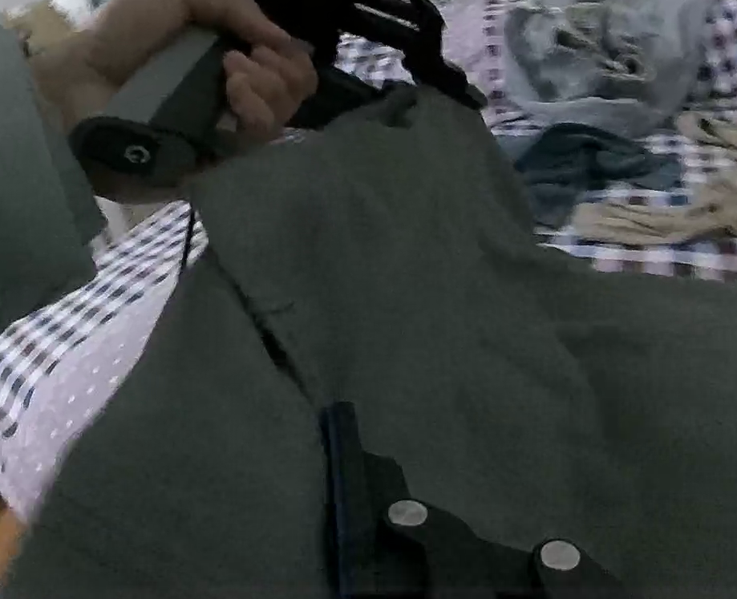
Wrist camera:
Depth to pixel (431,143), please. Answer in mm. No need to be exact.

242

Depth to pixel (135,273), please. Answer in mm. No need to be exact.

653

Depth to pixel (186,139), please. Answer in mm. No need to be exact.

145

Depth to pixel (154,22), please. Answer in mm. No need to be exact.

157

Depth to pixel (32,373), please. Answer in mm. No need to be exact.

491

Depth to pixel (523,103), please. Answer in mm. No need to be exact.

739

